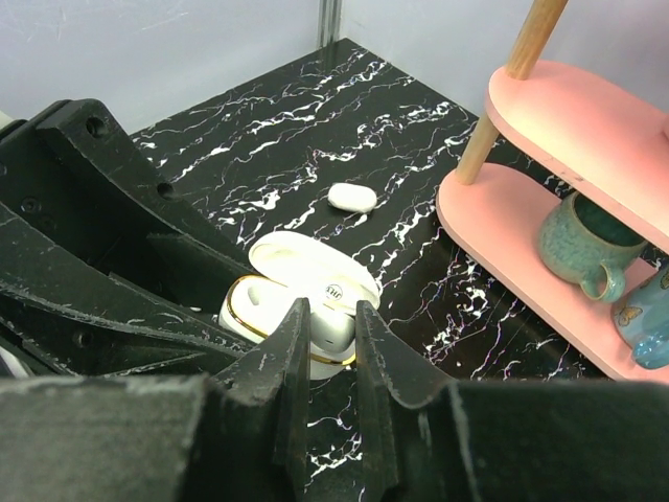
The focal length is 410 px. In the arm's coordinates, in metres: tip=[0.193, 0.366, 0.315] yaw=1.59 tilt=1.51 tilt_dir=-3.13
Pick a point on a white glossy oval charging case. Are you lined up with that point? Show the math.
White glossy oval charging case: pixel (298, 266)
Going straight down, the gripper lands at: (315, 463)
Gap right in the image: about -0.013 m
Gap up in the image: about 0.016 m
Image right, in the arm's axes = (cos(yaw), sin(yaw)) = (cos(1.59), sin(1.59)) = (-0.019, 1.000)
Image up, in the arm's axes = (-sin(yaw), cos(yaw)) = (-1.000, -0.019)
Move = gap right * image right + gap up * image up = -0.013 * (-0.019, 1.000) + 0.016 * (-1.000, -0.019) = (-0.016, -0.013) m
Target = tip + move = (0.193, 0.366) + (-0.016, -0.013) = (0.177, 0.353) m
Distance to move = sqrt((-0.016)^2 + (-0.013)^2) = 0.021 m
Lined up (within 0.02 m)? 0.021 >= 0.02, so no
